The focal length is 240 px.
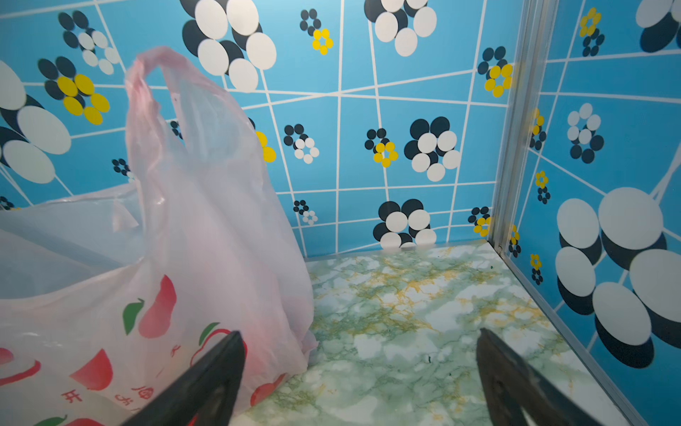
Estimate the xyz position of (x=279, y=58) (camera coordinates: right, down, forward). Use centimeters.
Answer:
(-15.2, -26.4, 45.0)

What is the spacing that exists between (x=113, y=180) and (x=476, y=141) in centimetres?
82.4

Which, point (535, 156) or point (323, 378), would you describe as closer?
point (323, 378)

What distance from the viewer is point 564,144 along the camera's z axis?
40.8cm

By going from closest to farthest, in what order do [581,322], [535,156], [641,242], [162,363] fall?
[162,363], [641,242], [581,322], [535,156]

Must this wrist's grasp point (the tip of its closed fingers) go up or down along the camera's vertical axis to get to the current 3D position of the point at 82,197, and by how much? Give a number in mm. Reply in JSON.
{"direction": "up", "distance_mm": 60}

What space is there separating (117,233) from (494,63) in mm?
633

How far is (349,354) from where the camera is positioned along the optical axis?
15.20 inches

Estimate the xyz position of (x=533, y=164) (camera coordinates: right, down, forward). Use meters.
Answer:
(0.351, -0.082, 0.483)

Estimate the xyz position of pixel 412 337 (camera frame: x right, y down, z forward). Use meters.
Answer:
(0.089, 0.204, 0.398)

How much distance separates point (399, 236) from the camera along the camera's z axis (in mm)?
619

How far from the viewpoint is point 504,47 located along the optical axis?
1.454ft

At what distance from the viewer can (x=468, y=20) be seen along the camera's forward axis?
426mm

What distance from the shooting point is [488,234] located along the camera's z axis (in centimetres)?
61.5

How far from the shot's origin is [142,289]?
0.638ft

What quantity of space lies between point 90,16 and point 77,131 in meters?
0.217

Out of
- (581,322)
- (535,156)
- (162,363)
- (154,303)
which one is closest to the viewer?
(154,303)

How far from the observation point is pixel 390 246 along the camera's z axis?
632mm

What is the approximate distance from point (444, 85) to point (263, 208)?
0.413 m

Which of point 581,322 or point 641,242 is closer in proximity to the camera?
point 641,242

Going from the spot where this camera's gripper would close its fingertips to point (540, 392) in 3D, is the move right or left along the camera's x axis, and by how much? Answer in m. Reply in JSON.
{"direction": "right", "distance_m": 0.050}

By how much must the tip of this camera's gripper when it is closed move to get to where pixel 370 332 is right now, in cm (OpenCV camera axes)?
(2.0, 15.4, 31.9)

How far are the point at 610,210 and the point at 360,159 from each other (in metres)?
0.419

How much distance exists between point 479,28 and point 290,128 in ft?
1.306

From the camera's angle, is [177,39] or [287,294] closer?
[287,294]

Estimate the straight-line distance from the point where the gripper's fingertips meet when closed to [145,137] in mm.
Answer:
182

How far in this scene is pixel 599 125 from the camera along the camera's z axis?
1.138 ft
